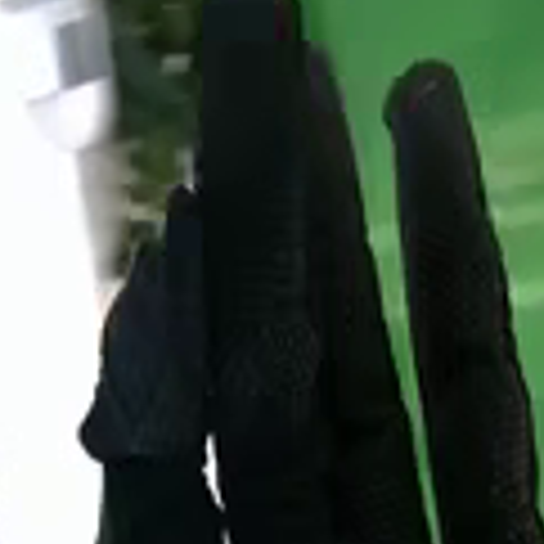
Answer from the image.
real distance point (2, 451) to point (366, 191) (metres)	2.92
point (528, 164) to point (11, 2) straight line (metres)	2.60
camera-to-point (60, 348) distance (metres)	3.08
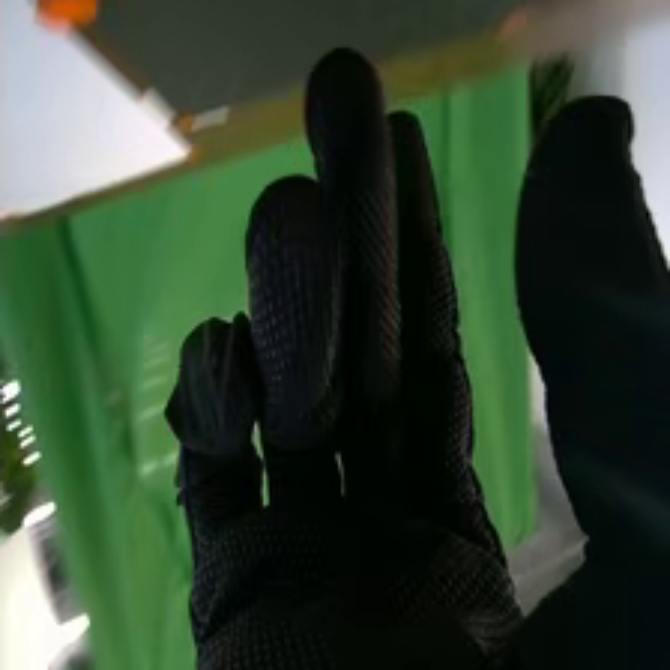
real distance point (474, 157) to point (112, 641) (metres)	1.71
point (49, 252) to point (157, 237) straight line (metres)	0.33
camera-to-point (447, 231) distance (metres)	1.31
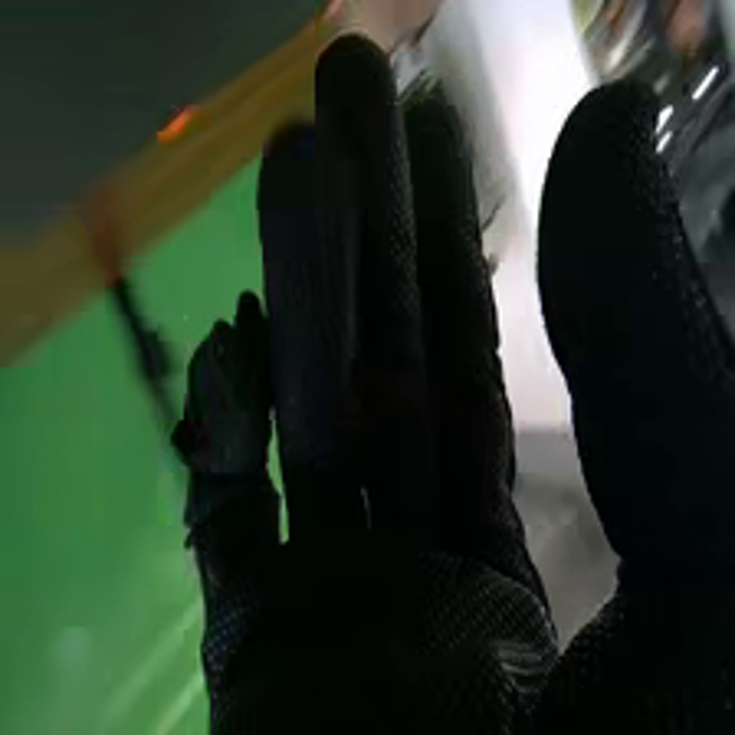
real distance point (208, 34) to point (96, 277) (metres)	0.20
point (113, 634) to point (247, 109) straight line (metres)	1.12
camera-to-point (247, 109) distance (metres)	0.34
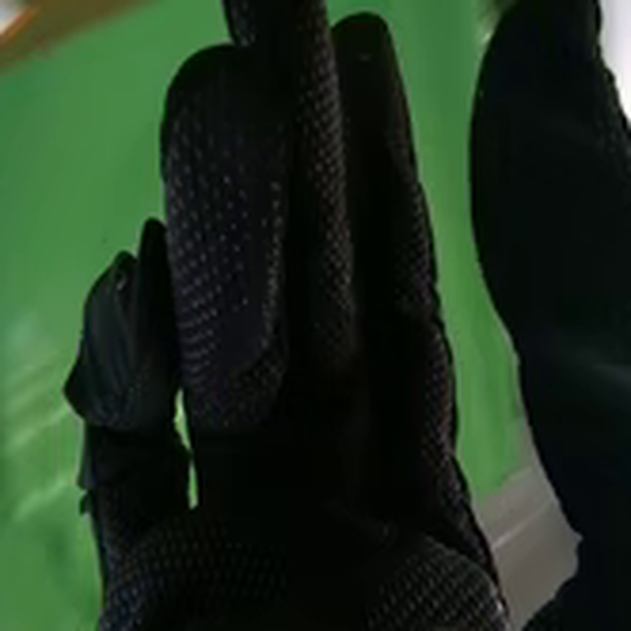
real distance point (401, 24) to point (20, 252) (metres)	1.13
point (62, 568) to point (39, 469) straight line (metres)	0.19
camera-to-point (480, 446) distance (metres)	1.58
